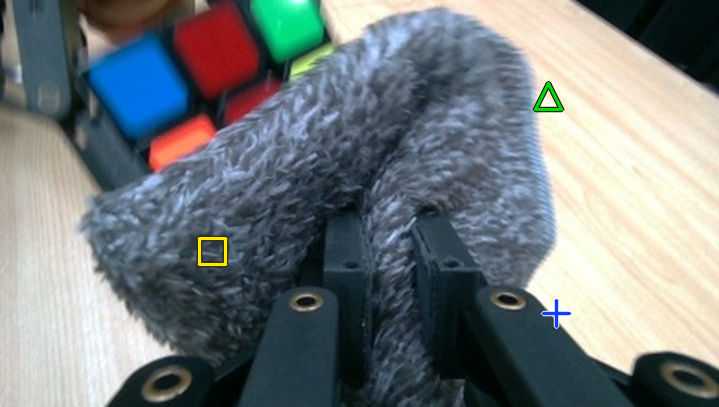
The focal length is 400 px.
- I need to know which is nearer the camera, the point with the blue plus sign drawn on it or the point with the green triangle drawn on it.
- The point with the blue plus sign drawn on it.
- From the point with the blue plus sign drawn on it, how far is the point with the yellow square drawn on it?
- About 204 mm.
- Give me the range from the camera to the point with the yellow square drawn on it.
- About 77 mm.
